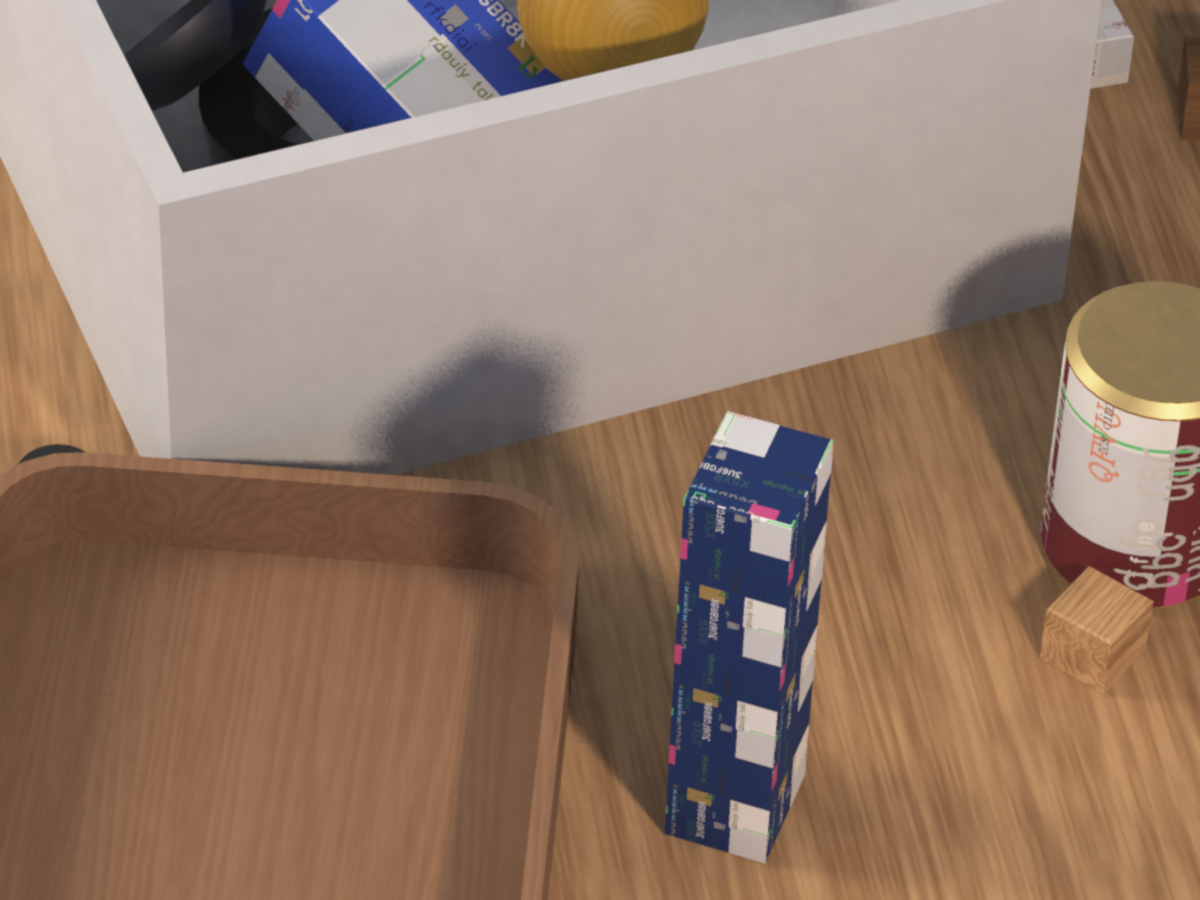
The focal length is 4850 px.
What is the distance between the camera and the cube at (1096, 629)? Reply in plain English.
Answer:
The cube at (1096, 629) appears at a camera distance of 5.9 ft.
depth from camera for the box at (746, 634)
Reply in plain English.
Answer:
From the lens, the box at (746, 634) is about 5.5 ft away.
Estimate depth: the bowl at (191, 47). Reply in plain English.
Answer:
Looking through the camera, the bowl at (191, 47) is about 6.3 ft away.
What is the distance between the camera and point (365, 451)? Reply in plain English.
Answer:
The estimated depth of point (365, 451) from the camera is 6.2 ft.
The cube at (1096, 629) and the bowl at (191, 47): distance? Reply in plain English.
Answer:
The direct distance between the cube at (1096, 629) and the bowl at (191, 47) works out to 1.4 ft.
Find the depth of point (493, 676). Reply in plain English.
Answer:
By my estimate, point (493, 676) is 6.0 ft from the camera.
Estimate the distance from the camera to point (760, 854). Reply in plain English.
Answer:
The distance between the lens and point (760, 854) is 5.8 ft.
